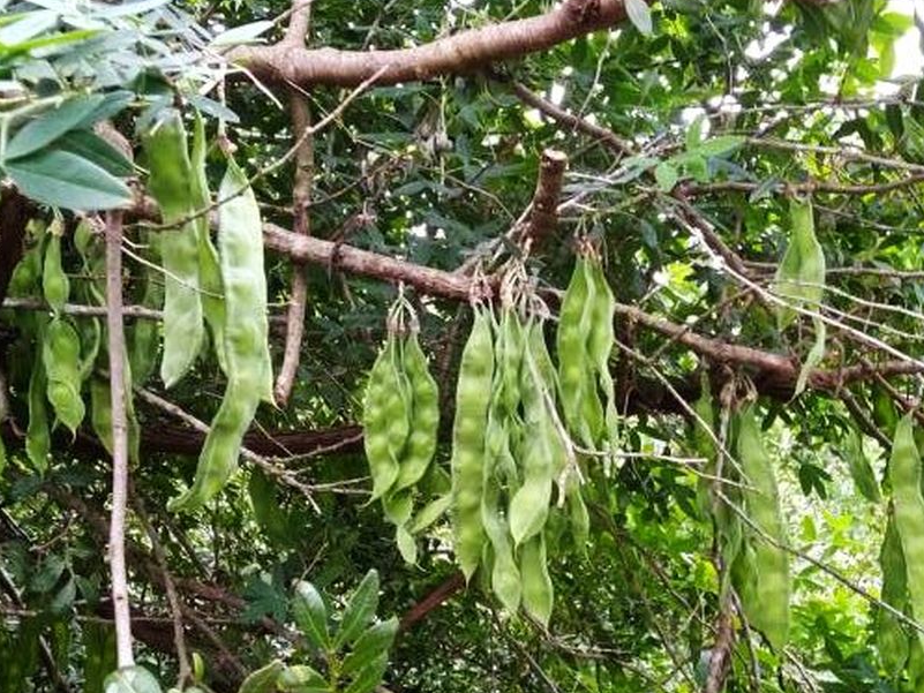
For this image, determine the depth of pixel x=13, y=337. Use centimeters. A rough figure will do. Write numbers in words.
one hundred forty-five centimetres

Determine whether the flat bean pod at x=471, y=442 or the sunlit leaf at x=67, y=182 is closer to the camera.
the sunlit leaf

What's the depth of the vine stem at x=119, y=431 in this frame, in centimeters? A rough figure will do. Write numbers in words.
one hundred five centimetres

